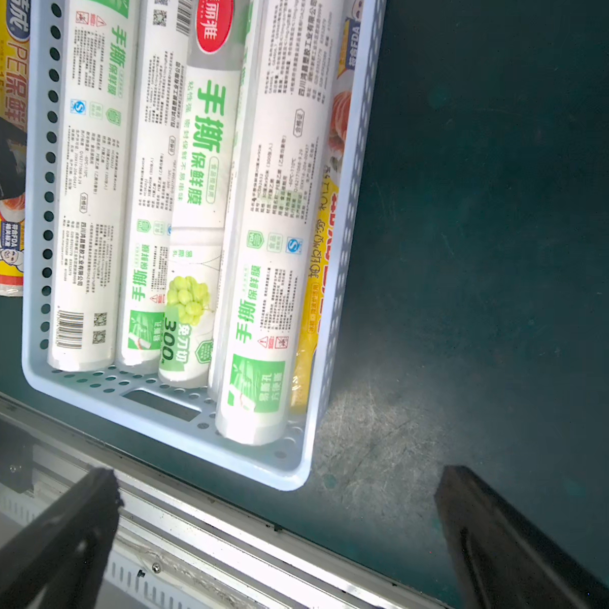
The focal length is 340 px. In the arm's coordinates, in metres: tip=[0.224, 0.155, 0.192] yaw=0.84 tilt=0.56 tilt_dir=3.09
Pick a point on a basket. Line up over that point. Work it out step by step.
Basket: pixel (161, 411)
Spot straight below the gripper: (357, 361)
Offset right in the image ≈ -0.132 m
Offset up in the image ≈ -0.032 m
Image right, in the arm's axes = (cos(yaw), sin(yaw)) = (cos(0.84), sin(0.84)) = (0.667, 0.745)
Image up, in the arm's axes = (-sin(yaw), cos(yaw)) = (-0.745, 0.667)
Move = offset right * image right + offset up * image up = -0.132 * (0.667, 0.745) + (-0.032) * (-0.745, 0.667) = (-0.064, -0.120) m
Target = tip + move = (0.224, 0.155) + (-0.064, -0.120) = (0.160, 0.035) m
Length of the move = sqrt((-0.064)^2 + (-0.120)^2) = 0.136 m
Lined up before moving (within 0.02 m)? 0.136 >= 0.02, so no
